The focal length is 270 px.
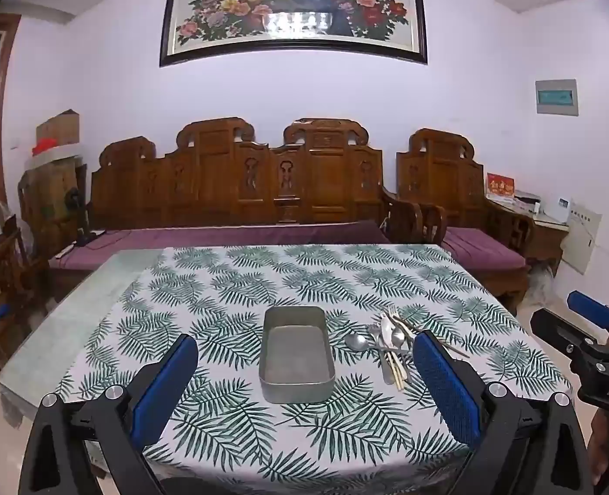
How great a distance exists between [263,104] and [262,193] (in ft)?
1.901

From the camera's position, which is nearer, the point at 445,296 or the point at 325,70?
the point at 445,296

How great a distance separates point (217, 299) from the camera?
67.1 cm

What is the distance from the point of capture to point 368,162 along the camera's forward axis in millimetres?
1592

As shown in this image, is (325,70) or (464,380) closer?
(464,380)

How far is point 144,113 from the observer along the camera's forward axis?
146.9cm

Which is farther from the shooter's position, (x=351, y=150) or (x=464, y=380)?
(x=351, y=150)

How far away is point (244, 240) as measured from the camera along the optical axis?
4.467ft

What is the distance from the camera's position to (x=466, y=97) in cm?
144.6

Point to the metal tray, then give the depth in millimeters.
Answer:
[296, 392], 372 millimeters

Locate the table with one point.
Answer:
[68,333]

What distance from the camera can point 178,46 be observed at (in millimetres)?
1293

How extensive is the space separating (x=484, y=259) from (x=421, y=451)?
1.135 m

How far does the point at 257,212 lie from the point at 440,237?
104.8 cm

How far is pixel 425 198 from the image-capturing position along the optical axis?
5.340ft

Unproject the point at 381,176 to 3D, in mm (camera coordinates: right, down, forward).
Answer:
(485, -450, 1606)

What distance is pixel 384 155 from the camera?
63.74 inches

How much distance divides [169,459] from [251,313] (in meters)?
0.391

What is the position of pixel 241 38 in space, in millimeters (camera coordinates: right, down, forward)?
(-407, -1368, 1315)
